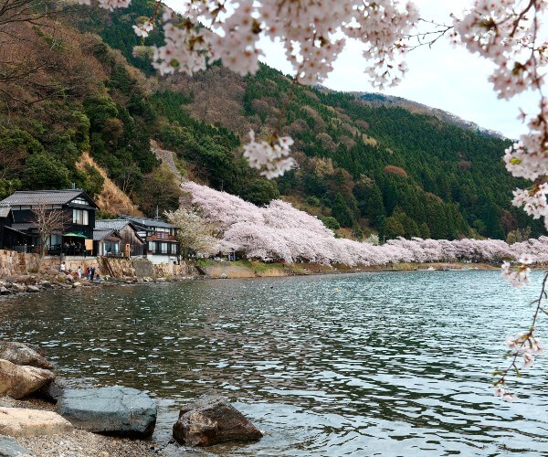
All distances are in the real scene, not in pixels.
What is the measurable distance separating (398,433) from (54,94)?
12.6 m

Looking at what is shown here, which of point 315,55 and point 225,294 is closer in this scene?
point 315,55

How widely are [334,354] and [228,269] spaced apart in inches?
2172

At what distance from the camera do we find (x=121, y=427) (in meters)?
9.87

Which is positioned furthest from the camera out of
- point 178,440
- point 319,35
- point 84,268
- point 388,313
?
point 84,268

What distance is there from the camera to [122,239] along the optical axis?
60875mm

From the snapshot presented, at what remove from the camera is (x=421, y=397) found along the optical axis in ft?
41.4

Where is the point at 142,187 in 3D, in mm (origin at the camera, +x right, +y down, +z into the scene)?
(-20486, -6309, 77688)

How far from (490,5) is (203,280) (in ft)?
198

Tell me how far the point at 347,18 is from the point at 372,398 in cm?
1095

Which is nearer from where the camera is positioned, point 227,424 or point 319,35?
point 319,35

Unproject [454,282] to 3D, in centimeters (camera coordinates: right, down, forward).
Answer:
(2377, 716, 6594)

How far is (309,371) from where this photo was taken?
1514cm

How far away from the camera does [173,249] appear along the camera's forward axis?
69750mm

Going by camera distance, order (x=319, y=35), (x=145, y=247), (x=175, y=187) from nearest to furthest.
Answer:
(x=319, y=35)
(x=145, y=247)
(x=175, y=187)

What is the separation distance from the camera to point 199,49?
10.8 ft

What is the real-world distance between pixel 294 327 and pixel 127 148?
6099cm

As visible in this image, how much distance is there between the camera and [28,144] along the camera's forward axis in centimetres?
5531

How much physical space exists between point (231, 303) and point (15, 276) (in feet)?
67.3

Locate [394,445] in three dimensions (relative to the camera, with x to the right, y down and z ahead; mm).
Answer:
(2297, 4148, 9570)

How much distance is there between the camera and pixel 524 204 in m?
5.29

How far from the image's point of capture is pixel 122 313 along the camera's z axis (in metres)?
27.6

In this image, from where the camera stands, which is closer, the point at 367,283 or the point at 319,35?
the point at 319,35
